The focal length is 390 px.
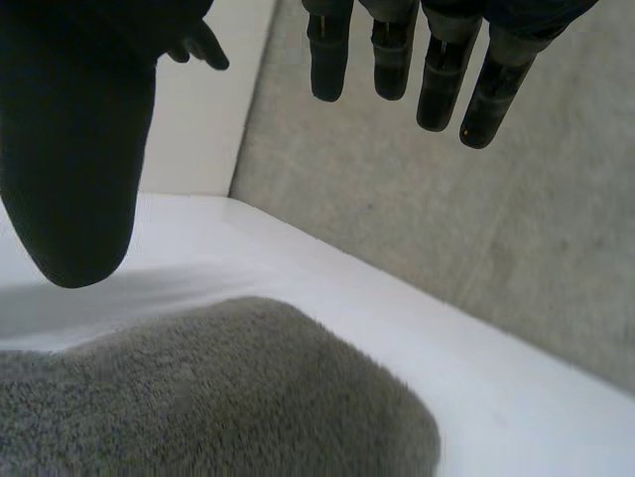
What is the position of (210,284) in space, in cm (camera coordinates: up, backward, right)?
(-5.7, -45.0, -11.9)

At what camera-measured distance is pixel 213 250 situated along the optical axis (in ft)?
1.82

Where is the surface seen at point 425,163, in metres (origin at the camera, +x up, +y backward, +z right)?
(0.120, -0.653, 0.186)

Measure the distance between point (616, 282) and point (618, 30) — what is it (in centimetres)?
32.3

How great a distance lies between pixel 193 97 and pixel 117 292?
1.645 feet

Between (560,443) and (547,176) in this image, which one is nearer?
(560,443)

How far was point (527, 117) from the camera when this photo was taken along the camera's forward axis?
561 mm

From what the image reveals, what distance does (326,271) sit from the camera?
614mm

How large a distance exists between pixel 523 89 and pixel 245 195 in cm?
59.0

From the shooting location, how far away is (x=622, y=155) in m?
0.50

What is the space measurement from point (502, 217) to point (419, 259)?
149 mm

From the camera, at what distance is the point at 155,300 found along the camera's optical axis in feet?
1.26

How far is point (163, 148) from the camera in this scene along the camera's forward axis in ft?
2.46

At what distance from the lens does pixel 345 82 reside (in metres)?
0.74

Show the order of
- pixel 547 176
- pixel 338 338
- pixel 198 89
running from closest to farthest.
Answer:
pixel 338 338 < pixel 547 176 < pixel 198 89

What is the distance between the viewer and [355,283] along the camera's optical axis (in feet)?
1.97
